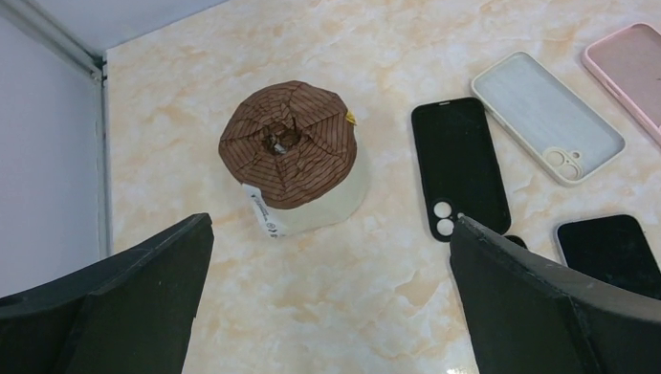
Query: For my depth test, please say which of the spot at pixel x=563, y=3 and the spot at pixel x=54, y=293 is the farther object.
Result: the spot at pixel x=563, y=3
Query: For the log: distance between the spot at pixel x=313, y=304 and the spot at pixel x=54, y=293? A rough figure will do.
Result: 35 centimeters
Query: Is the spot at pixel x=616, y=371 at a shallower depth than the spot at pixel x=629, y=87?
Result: yes
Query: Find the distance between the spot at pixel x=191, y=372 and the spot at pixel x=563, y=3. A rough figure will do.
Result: 57 centimeters
